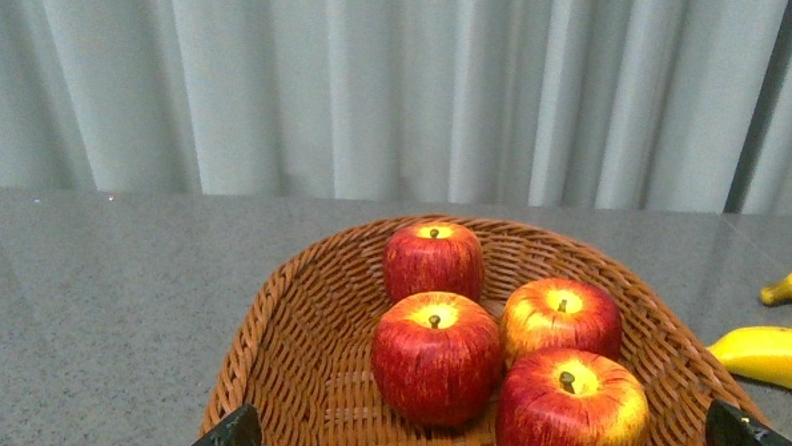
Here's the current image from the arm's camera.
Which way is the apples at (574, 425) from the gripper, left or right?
right
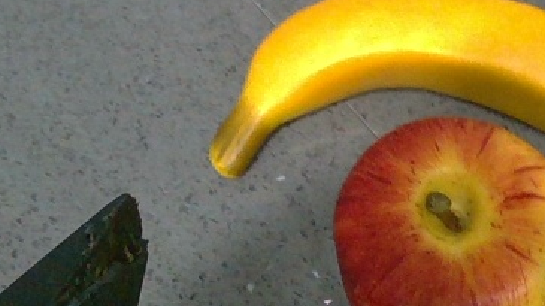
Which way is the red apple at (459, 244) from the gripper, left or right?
right
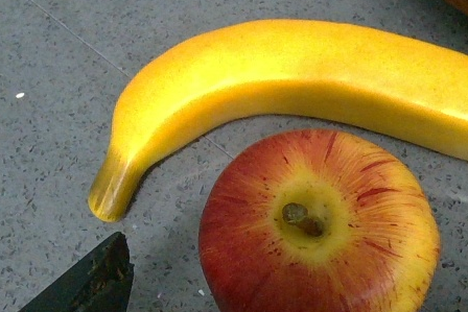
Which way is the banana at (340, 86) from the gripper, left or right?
right
